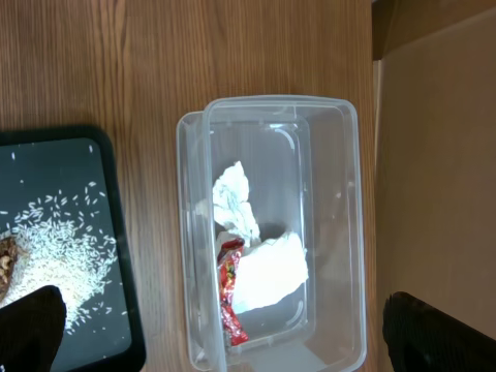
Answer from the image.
(1) What lateral offset do the fingertips have to make up to be aligned with the black tray seen at (47, 148), in cm?
Solution: Left: 19 centimeters
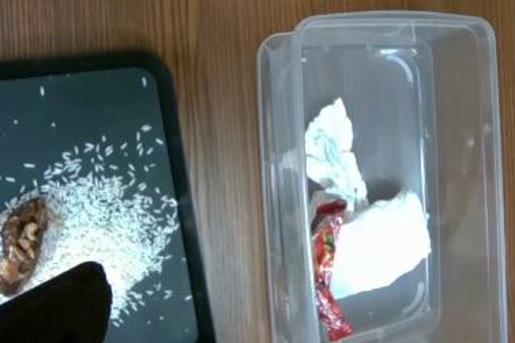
(2) What lateral offset do the fingertips have to make up to be aligned with the brown food scrap seen at (26, 223), in cm?
Solution: Left: 22 centimeters
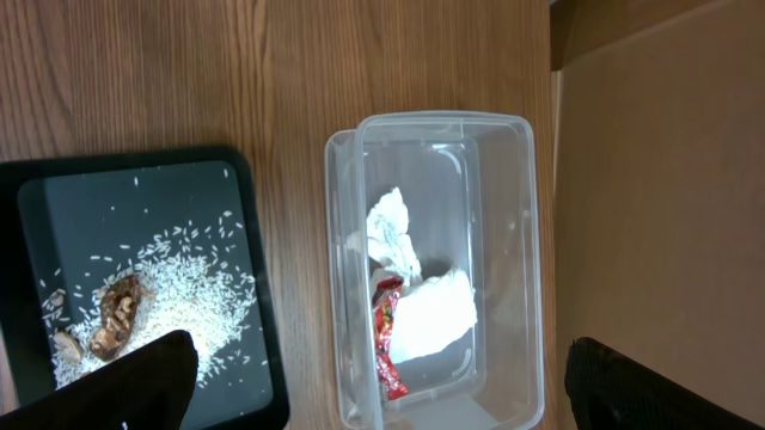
(3) What lateral offset do the fingertips have to make up to be aligned with the black tray seen at (62, 192), in cm?
Solution: Left: 26 centimeters
